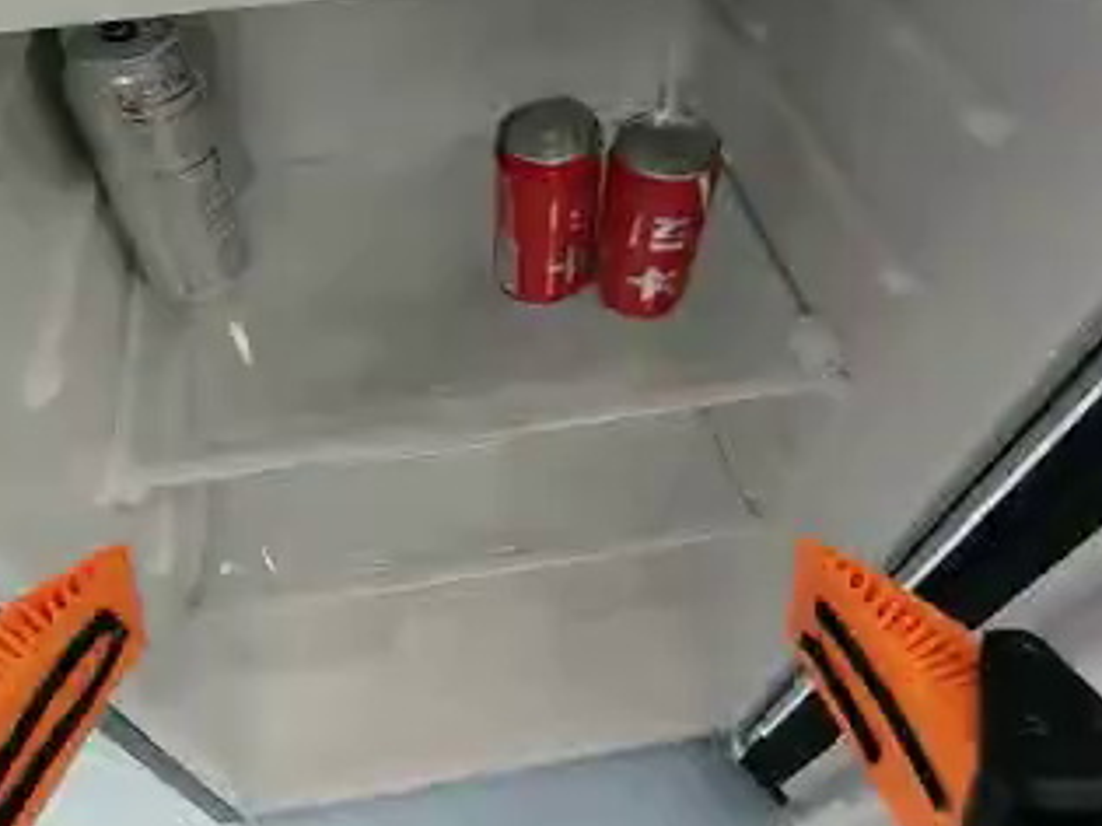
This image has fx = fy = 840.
est. length of the red drink can at column 551, row 138:
10.7 centimeters
the red drink can at column 551, row 138 measured width:
5.1 centimeters
estimated depth of the red drink can at column 551, row 138:
42.0 centimeters
